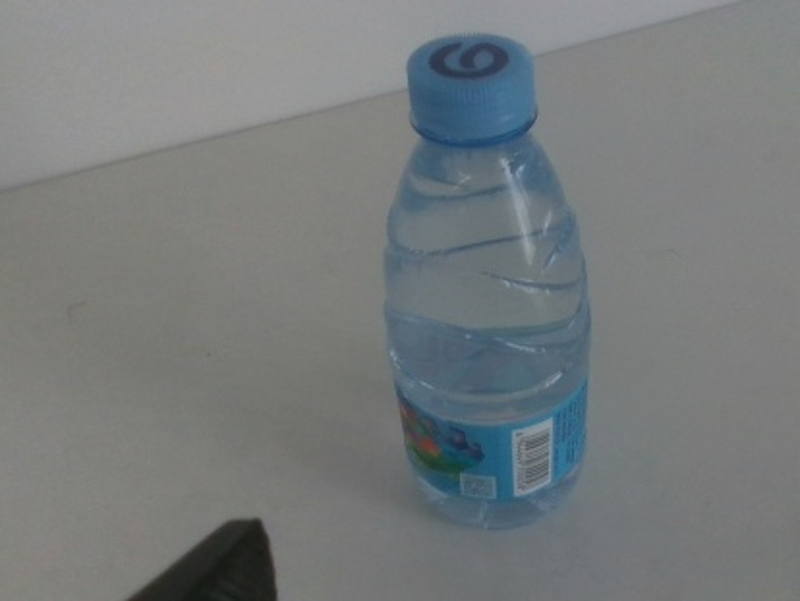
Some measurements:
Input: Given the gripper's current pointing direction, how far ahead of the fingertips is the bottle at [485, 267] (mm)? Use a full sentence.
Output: In the pointing direction, the distance still to close between the jaws and the bottle at [485, 267] is 124 mm.
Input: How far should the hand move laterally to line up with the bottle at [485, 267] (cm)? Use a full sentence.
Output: Seen from the wrist camera, the bottle at [485, 267] is offset from the fingertips by 1.3 cm to the left.
